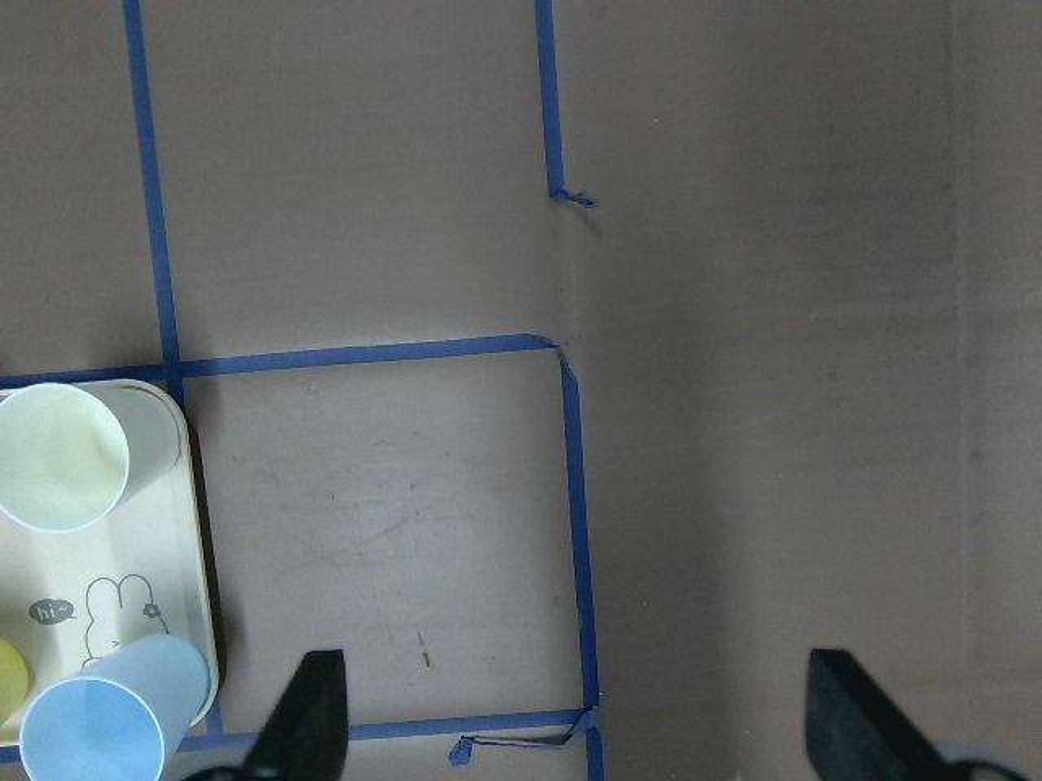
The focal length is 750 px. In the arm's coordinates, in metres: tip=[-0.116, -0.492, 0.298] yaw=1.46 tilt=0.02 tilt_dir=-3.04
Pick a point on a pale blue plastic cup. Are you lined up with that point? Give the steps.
Pale blue plastic cup: at (109, 723)
Spot straight below the gripper: (548, 445)
Offset right in the image ≈ -0.264 m
Offset up in the image ≈ -0.161 m
Image right, in the arm's axes = (cos(yaw), sin(yaw)) = (cos(1.46), sin(1.46)) = (0.111, 0.994)
Image up, in the arm's axes = (-sin(yaw), cos(yaw)) = (-0.994, 0.111)
Move = offset right * image right + offset up * image up = -0.264 * (0.111, 0.994) + (-0.161) * (-0.994, 0.111) = (0.131, -0.280) m
New position = tip + move = (-0.116, -0.492) + (0.131, -0.280) = (0.015, -0.772) m
Distance to move = sqrt(0.131^2 + (-0.280)^2) = 0.309 m
Lined up (within 0.02 m)? 0.309 >= 0.02, so no
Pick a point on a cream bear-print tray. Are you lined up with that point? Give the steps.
Cream bear-print tray: at (103, 586)
Spot straight below the gripper: (548, 445)
Offset right in the image ≈ -0.280 m
Offset up in the image ≈ -0.088 m
Image right, in the arm's axes = (cos(yaw), sin(yaw)) = (cos(1.46), sin(1.46)) = (0.111, 0.994)
Image up, in the arm's axes = (-sin(yaw), cos(yaw)) = (-0.994, 0.111)
Move = offset right * image right + offset up * image up = -0.280 * (0.111, 0.994) + (-0.088) * (-0.994, 0.111) = (0.056, -0.288) m
New position = tip + move = (-0.116, -0.492) + (0.056, -0.288) = (-0.060, -0.780) m
Distance to move = sqrt(0.056^2 + (-0.288)^2) = 0.293 m
Lined up (within 0.02 m)? 0.293 >= 0.02, so no
